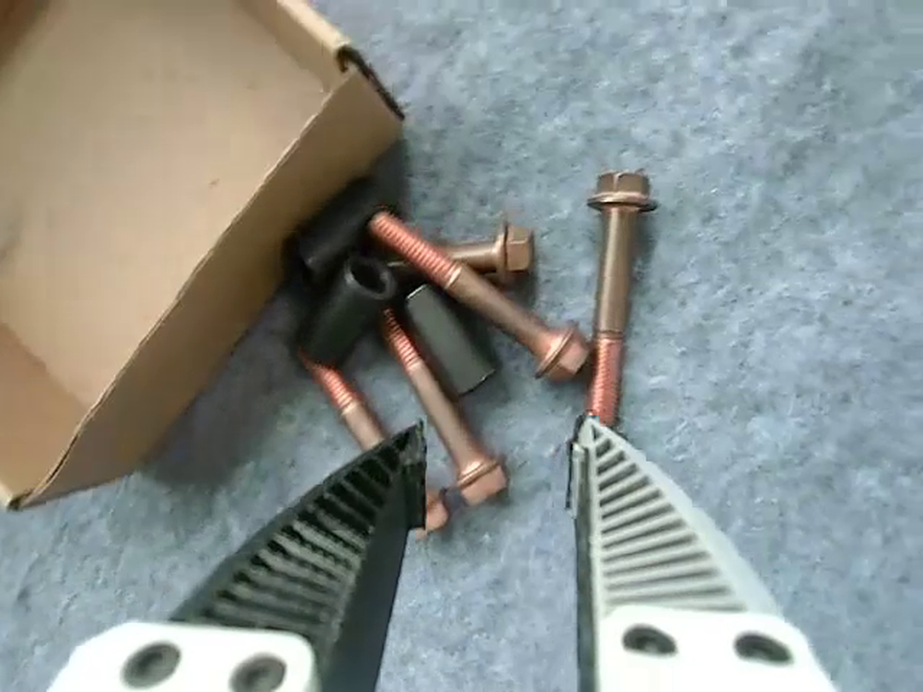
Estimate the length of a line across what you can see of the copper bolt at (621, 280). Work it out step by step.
Actual span ~ 6.5 cm
Endpoints: (620, 392), (622, 173)
Span in the image = sqrt((622 - 620)**2 + (392 - 173)**2) = 219 px
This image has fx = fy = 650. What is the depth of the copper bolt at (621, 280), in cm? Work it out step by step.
Depth = focal length * actual span / span in the image = 650 * 6.5 / 219 = 19.3 cm
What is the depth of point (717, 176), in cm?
19.2
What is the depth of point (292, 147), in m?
0.165
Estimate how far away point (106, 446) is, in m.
0.191
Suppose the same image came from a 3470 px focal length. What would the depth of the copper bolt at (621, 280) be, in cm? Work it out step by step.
Depth = focal length * actual span / span in the image = 3470 * 6.5 / 219 = 103.0 cm
